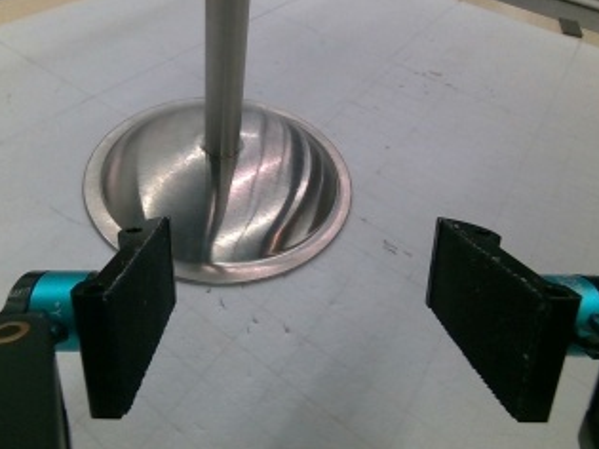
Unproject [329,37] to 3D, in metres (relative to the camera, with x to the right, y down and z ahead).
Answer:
(0.026, -0.169, 0.376)

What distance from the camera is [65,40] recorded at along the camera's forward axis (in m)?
0.31

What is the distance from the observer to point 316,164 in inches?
9.84

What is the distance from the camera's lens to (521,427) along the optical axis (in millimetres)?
172

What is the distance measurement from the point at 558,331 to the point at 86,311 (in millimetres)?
80

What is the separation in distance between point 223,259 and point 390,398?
0.09 m

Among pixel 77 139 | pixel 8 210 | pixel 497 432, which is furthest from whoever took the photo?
pixel 77 139

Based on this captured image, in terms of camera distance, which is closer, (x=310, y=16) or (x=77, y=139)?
(x=77, y=139)

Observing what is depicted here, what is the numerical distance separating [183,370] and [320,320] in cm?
6.3

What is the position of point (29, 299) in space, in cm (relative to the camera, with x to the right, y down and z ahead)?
(-5.0, 1.4, 7.2)

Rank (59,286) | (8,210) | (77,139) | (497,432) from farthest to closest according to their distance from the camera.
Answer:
1. (77,139)
2. (8,210)
3. (497,432)
4. (59,286)

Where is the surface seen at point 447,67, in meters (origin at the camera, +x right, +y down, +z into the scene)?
(0.127, -0.136, 0.370)

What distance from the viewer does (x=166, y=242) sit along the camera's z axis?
0.337 feet

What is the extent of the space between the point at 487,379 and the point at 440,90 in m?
0.30

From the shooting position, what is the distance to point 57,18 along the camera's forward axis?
32.8 centimetres

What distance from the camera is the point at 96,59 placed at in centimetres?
29.6

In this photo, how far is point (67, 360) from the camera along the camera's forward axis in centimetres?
15.5

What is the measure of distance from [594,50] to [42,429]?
55.3 cm

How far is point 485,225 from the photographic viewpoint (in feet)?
0.81

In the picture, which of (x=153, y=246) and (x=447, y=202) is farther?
(x=447, y=202)

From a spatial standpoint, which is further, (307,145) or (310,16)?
(310,16)

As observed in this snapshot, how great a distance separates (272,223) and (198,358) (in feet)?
0.26

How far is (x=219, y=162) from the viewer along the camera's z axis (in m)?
0.23
